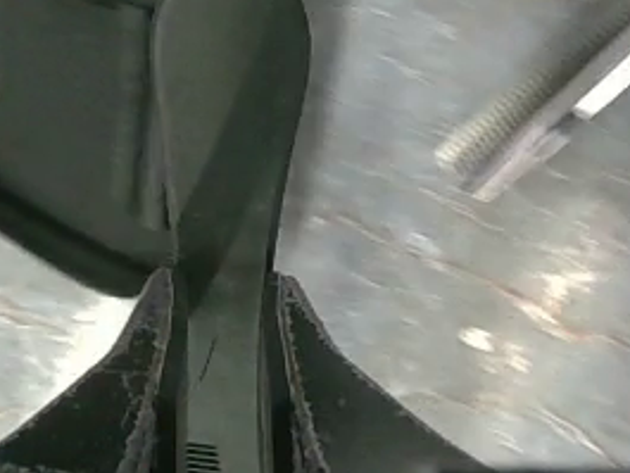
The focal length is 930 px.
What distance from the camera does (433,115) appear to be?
234mm

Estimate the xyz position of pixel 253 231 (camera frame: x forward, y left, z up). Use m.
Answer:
(0.141, 0.010, 0.001)

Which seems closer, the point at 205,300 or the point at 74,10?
the point at 205,300

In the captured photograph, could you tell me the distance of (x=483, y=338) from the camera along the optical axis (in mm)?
253

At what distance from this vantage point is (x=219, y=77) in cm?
12.6

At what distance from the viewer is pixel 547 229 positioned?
9.31 inches

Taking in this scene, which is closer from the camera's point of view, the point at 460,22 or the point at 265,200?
the point at 265,200

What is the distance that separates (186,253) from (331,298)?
0.408ft

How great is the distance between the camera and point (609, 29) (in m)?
0.213

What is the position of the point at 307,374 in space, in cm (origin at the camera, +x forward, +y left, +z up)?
(10.2, 0.1, -1.5)

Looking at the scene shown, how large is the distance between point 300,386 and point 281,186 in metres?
0.044

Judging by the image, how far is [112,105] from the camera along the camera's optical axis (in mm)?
243

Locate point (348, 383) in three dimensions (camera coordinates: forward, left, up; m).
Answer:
(0.101, -0.003, -0.015)

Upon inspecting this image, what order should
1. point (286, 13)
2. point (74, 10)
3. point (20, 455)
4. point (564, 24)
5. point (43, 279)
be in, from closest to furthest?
point (20, 455) → point (286, 13) → point (564, 24) → point (74, 10) → point (43, 279)

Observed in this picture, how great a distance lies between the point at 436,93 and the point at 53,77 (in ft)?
0.344

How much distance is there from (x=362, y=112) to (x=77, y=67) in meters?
0.078

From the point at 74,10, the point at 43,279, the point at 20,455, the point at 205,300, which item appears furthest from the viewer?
the point at 43,279

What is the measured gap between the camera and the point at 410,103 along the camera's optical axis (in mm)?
235

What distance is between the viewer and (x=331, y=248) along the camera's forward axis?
0.258 metres

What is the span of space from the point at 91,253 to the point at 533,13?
133mm

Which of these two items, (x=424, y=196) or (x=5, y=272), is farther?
(x=5, y=272)

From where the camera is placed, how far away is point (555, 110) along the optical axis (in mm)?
224
